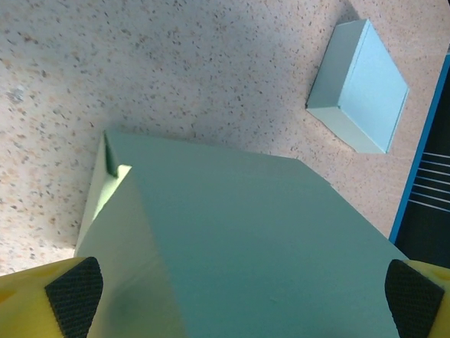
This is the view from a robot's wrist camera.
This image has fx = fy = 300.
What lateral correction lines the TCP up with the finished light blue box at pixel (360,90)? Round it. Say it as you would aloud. right thirteen centimetres
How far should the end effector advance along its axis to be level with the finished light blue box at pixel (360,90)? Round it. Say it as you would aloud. twenty-seven centimetres
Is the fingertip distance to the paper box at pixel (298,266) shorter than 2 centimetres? nope
